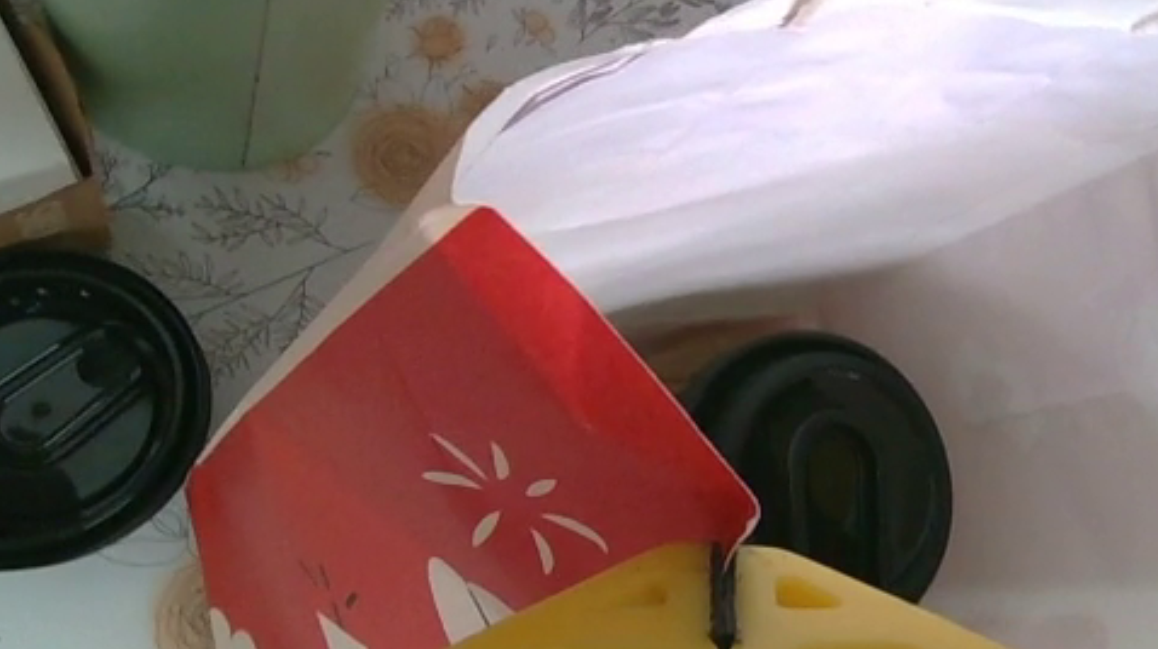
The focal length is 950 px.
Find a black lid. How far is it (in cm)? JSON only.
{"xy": [61, 374], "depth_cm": 28.2}
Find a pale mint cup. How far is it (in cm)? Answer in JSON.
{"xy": [214, 30], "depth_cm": 25.3}
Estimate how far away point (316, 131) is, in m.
0.348
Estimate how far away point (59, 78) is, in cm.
27.9
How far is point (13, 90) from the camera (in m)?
0.282
